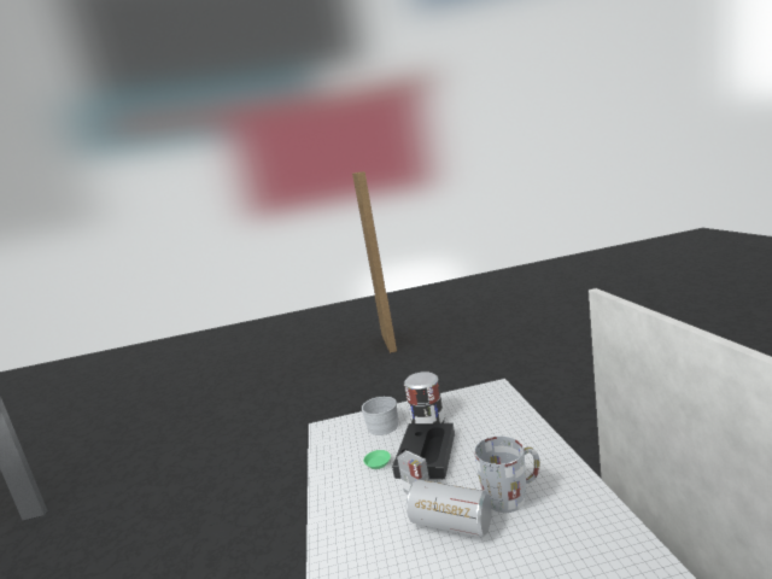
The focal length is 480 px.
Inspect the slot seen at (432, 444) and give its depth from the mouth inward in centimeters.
2.2 centimetres
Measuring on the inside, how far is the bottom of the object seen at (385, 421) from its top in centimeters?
5.0 centimetres
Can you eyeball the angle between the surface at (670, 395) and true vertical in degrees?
0°
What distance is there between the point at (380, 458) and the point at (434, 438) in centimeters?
12.2 centimetres
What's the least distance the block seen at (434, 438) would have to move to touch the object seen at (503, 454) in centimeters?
8.1 centimetres
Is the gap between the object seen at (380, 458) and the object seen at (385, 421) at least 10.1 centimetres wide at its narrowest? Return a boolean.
false
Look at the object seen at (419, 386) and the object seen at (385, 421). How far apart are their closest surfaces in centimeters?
2.7 centimetres
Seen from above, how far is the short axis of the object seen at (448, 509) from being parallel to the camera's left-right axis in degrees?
61°
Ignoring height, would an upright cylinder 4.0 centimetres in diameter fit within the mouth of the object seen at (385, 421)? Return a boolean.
true
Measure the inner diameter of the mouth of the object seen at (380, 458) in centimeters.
5.1 centimetres
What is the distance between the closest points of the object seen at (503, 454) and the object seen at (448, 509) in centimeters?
0.9 centimetres
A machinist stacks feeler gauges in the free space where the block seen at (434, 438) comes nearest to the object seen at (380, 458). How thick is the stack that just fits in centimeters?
1.8 centimetres
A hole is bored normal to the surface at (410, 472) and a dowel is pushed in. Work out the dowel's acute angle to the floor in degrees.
1°
